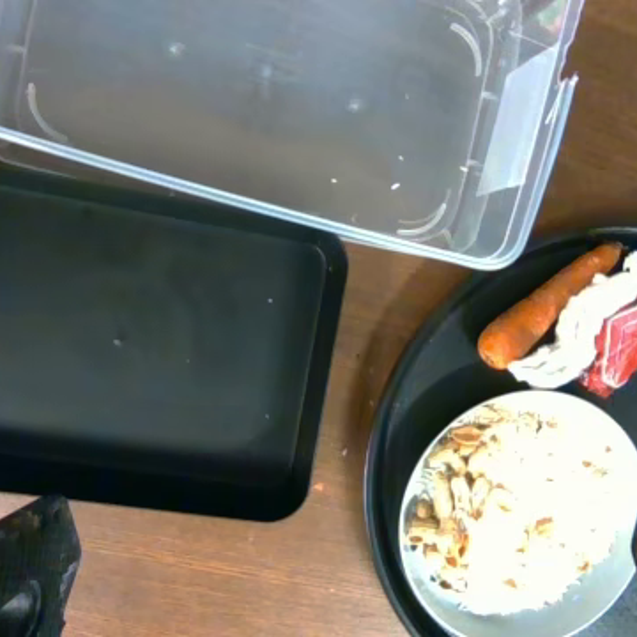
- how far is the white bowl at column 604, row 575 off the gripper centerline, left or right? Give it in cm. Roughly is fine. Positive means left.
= -18
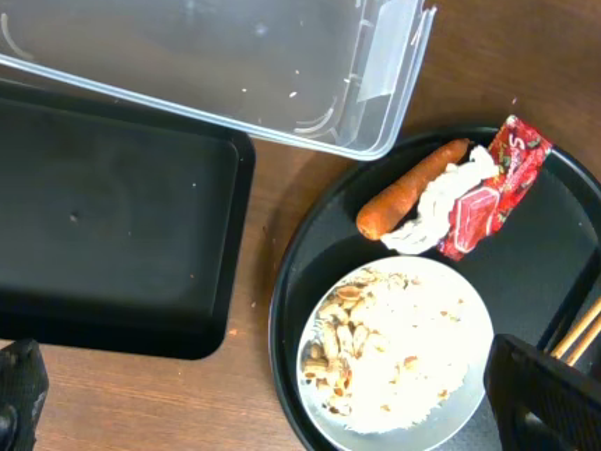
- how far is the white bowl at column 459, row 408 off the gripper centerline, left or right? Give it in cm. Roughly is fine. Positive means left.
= -18
